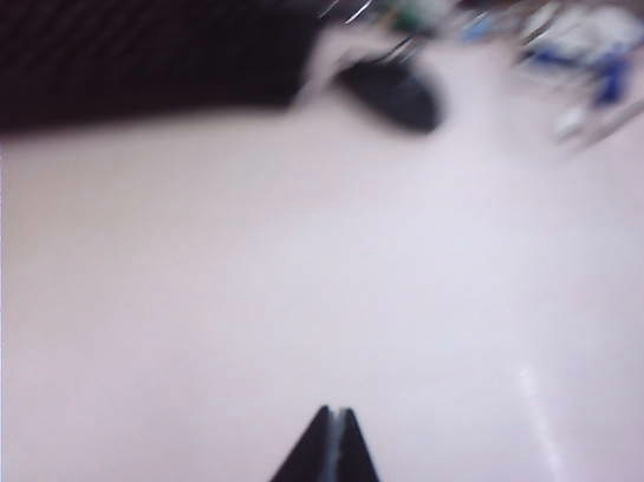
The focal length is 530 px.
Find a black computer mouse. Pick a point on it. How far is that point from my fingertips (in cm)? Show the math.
Where the fingertips would meet: at (335, 414), depth: about 9.5 cm
Black computer mouse: at (386, 85), depth: about 40.6 cm
Ahead = object depth - fingertip depth = 40.6 - 9.5 = 31.1 cm
Right of the fingertips: about 0.8 cm
Down from the fingertips: about -12.5 cm
Distance = sqrt(ahead^2 + right^2 + down^2) = sqrt(31.1^2 + 0.8^2 + (-12.5)^2) = 33.5 cm
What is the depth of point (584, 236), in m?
0.34
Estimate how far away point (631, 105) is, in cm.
48.5
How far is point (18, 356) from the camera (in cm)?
23.6
